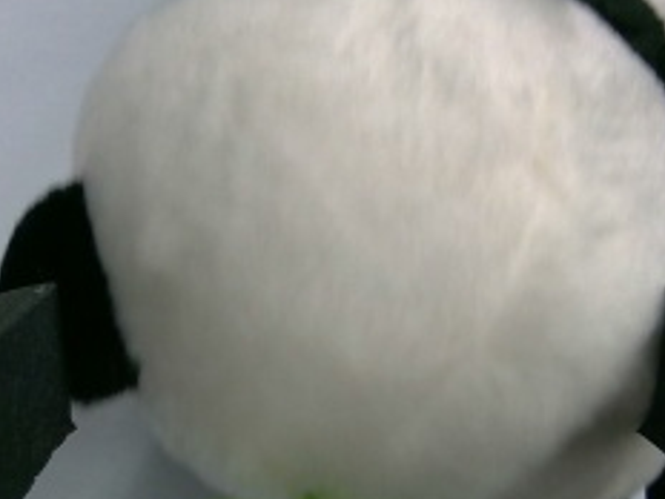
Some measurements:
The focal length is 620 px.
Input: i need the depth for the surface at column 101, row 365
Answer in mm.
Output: Somewhere near 100 mm.
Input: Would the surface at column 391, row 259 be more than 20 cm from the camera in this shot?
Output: No.
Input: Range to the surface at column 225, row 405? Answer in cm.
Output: That's 8.9 cm.
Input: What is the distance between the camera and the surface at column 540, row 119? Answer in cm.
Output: 10.7 cm or so.
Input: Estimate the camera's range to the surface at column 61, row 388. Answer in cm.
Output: Roughly 9.5 cm.
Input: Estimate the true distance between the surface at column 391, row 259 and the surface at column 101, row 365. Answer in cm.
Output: I'd say 5.0 cm.
